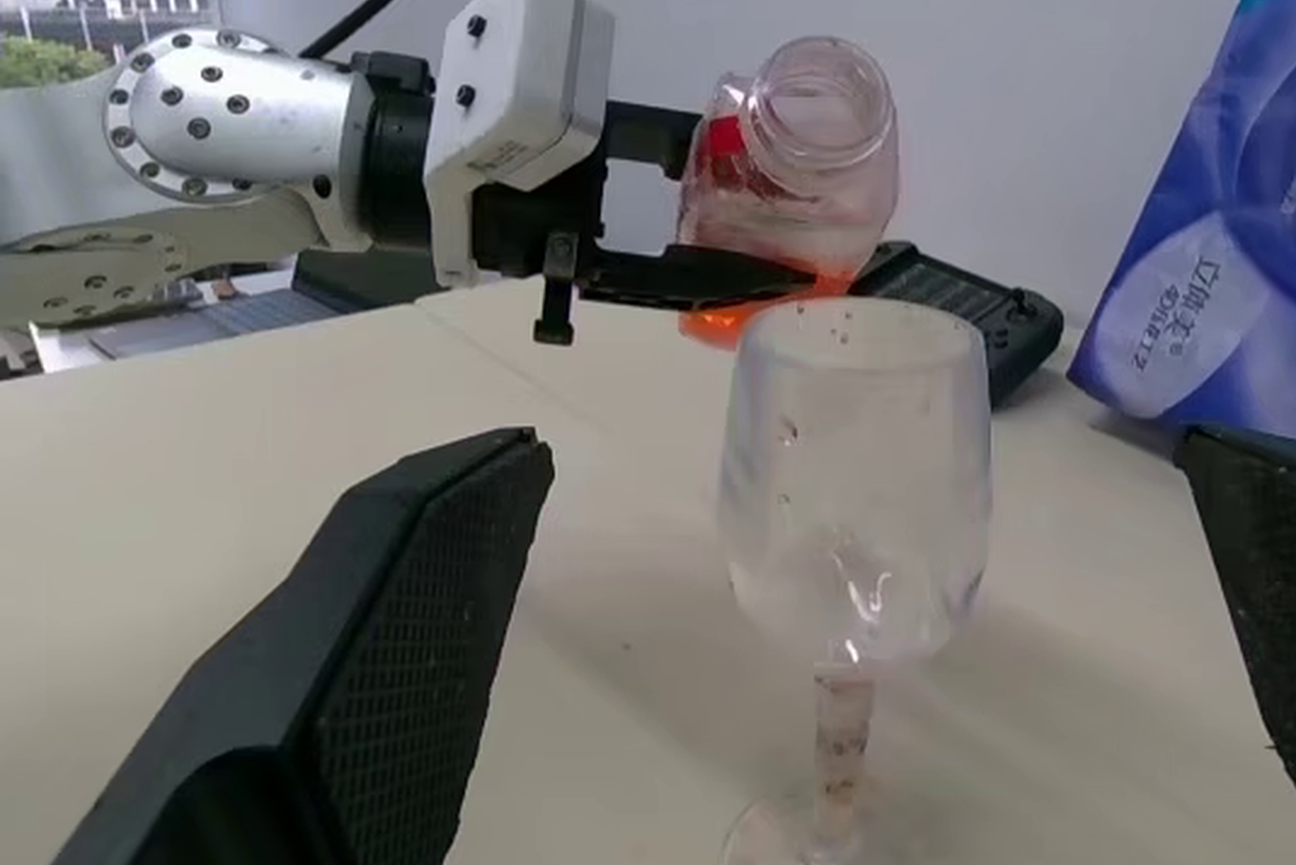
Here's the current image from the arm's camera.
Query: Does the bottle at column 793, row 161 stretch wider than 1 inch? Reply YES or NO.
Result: YES
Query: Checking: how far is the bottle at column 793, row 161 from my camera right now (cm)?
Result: 25 centimeters
